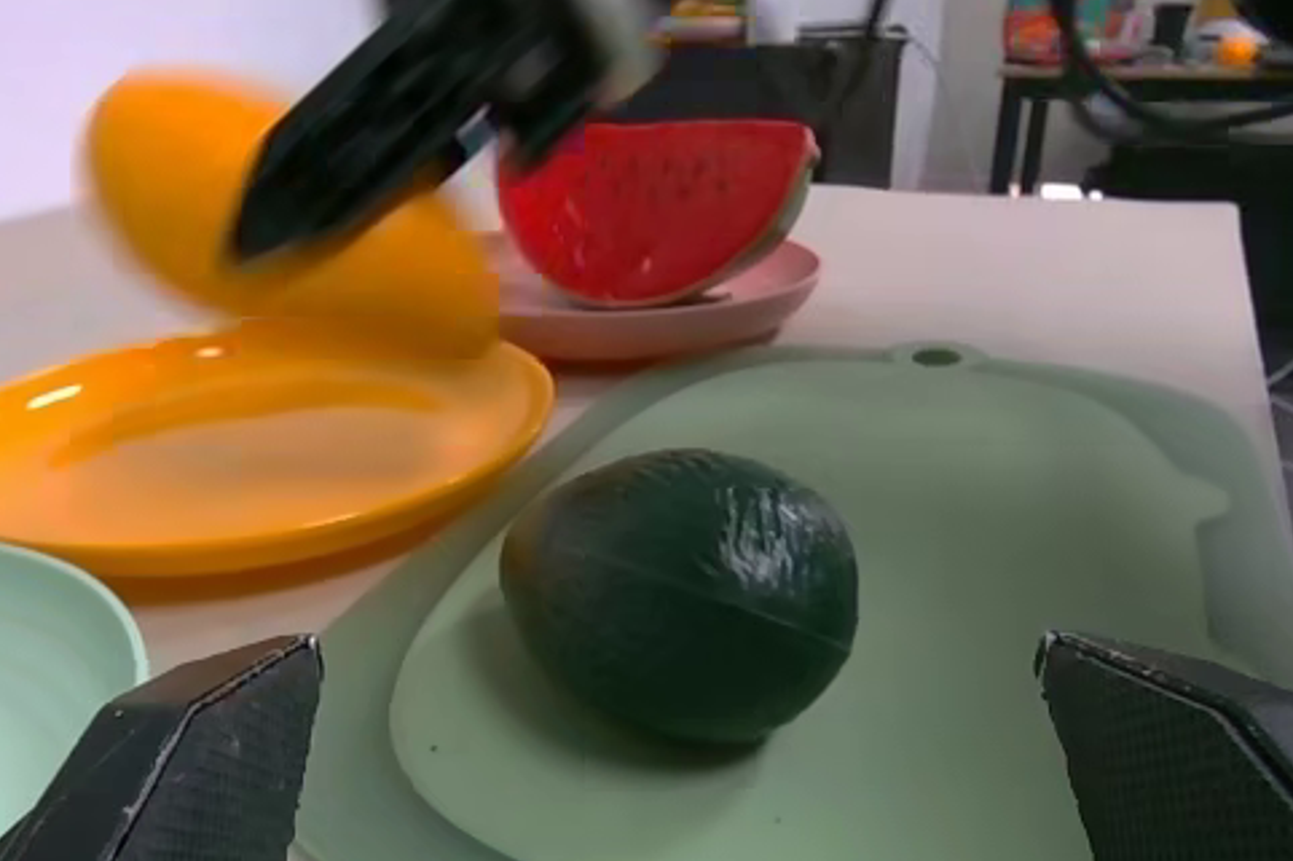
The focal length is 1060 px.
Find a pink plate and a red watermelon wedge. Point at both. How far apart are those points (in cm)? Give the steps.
Pink plate: at (666, 320), depth ~ 41.6 cm
Red watermelon wedge: at (650, 197), depth ~ 48.4 cm
Offset across the image ~ 7.4 cm
Depth offset = 48.4 - 41.6 = 6.8 cm
Total distance = sqrt(offset across the image**2 + depth offset**2) = sqrt(7.4**2 + 6.8**2) = 10.0 cm
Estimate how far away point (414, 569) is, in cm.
28.0
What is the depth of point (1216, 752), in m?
0.07
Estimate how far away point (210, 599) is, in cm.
27.2
